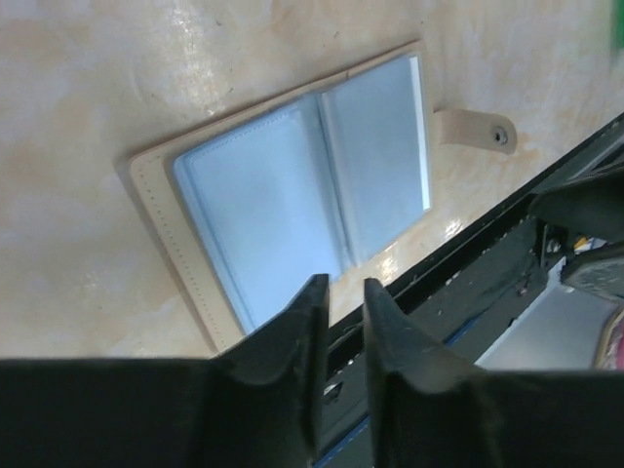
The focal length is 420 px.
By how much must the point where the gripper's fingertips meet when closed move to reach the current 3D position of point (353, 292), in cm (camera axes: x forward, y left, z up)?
(10.1, -1.4, -1.6)

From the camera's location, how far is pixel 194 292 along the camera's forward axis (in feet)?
0.605

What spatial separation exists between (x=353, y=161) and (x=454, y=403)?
0.563 ft

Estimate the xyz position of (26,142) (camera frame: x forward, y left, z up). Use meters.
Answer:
(0.133, 0.086, 0.028)

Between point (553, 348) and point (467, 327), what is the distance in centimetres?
26.1

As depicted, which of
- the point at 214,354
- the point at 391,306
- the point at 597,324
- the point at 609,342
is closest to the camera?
the point at 391,306

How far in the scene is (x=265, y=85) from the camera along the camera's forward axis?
17.2 centimetres

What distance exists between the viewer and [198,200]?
6.42 inches

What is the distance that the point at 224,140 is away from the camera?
0.161 meters

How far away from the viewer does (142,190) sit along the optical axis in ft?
0.517

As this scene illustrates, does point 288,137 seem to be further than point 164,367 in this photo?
Yes

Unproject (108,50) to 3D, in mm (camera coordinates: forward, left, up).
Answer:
(137, 64, 58)

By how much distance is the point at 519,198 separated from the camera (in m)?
0.347

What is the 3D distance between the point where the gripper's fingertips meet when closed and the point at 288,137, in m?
0.070

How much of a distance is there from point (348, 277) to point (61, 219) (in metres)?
0.145

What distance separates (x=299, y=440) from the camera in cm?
9.6

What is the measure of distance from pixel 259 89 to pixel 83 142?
0.221 ft

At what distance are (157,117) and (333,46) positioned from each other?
0.273ft

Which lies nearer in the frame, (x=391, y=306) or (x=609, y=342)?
(x=391, y=306)

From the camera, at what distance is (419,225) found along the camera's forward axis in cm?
26.8

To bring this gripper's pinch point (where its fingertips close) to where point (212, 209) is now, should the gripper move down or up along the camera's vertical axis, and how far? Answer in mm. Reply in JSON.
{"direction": "up", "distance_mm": 29}

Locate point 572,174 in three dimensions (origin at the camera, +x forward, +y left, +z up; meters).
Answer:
(0.386, -0.251, 0.058)

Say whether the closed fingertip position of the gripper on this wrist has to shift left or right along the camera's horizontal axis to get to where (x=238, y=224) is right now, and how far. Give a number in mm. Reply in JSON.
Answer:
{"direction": "left", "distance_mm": 41}

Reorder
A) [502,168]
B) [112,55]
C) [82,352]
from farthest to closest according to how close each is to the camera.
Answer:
[502,168] → [82,352] → [112,55]

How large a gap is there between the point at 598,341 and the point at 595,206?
2.136ft

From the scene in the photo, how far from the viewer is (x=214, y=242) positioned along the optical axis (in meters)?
0.174

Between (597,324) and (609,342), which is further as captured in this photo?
(609,342)
